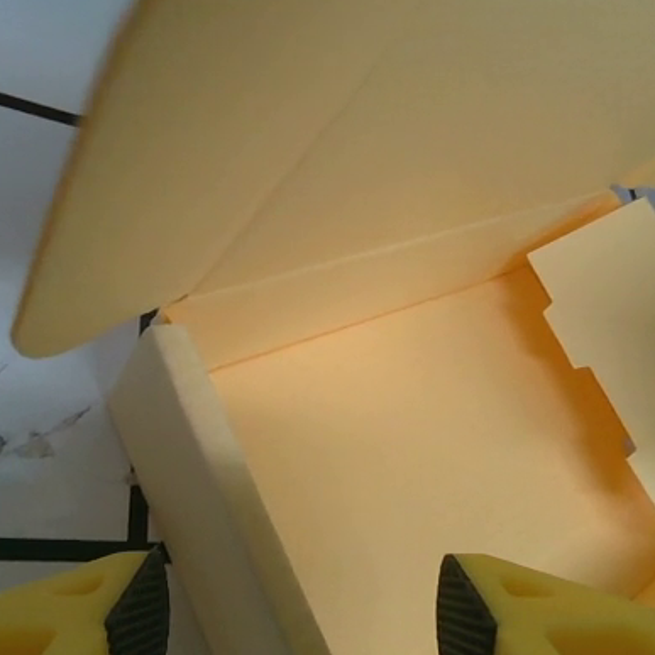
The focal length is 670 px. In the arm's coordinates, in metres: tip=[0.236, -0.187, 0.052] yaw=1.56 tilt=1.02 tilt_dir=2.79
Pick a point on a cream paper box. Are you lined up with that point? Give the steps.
Cream paper box: at (327, 268)
Where the gripper would land if lowered straight down: (303, 584)
Error right in the image ~ 0.008 m
Error up in the image ~ 0.057 m
Image right, in the arm's axes = (cos(yaw), sin(yaw)) = (cos(1.56), sin(1.56)) = (0.011, 1.000)
Image up, in the arm's axes = (-sin(yaw), cos(yaw)) = (-1.000, 0.011)
Move = error right * image right + error up * image up = 0.008 * (0.011, 1.000) + 0.057 * (-1.000, 0.011) = (-0.057, 0.009) m
New position = tip + move = (0.236, -0.187) + (-0.057, 0.009) = (0.179, -0.178) m
Distance to move = sqrt((-0.057)**2 + 0.009**2) = 0.058 m
Lined up (within 0.02 m)? 0.058 >= 0.02, so no
